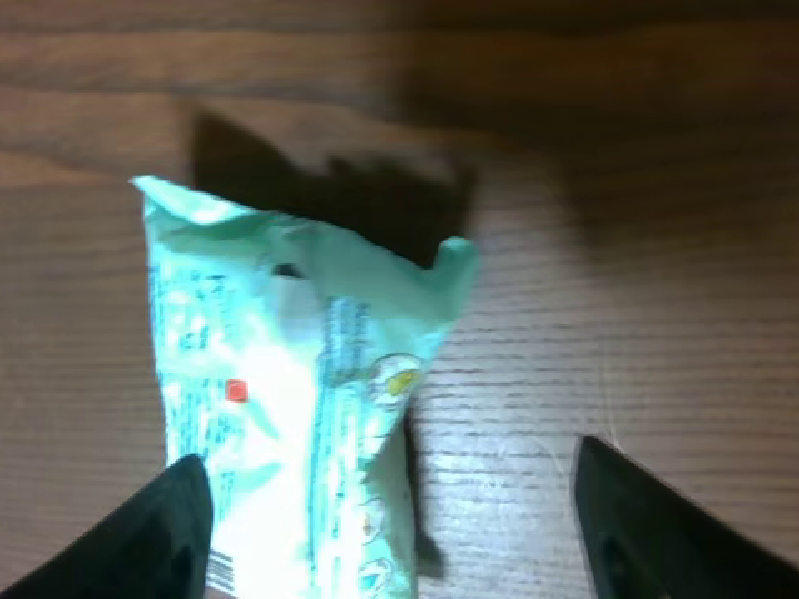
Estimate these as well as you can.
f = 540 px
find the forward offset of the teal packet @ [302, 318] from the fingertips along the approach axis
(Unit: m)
0.017

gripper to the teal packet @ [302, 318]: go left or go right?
left

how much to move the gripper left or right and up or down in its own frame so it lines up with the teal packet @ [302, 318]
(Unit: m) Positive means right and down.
-0.014, -0.026

